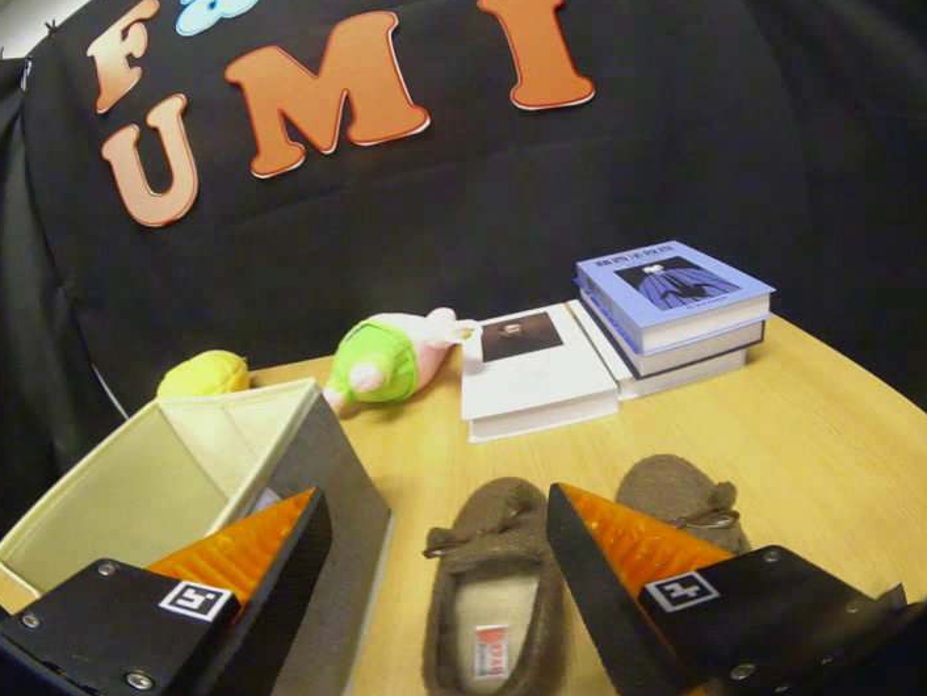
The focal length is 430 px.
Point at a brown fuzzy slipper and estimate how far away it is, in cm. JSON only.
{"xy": [496, 595], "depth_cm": 22.6}
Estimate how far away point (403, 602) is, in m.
0.246
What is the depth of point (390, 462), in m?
0.428
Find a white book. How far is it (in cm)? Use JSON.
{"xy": [537, 385], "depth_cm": 43.3}
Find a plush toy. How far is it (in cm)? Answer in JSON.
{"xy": [391, 352], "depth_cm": 48.0}
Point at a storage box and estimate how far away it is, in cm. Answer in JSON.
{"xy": [205, 457], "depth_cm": 35.2}
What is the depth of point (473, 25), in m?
0.608
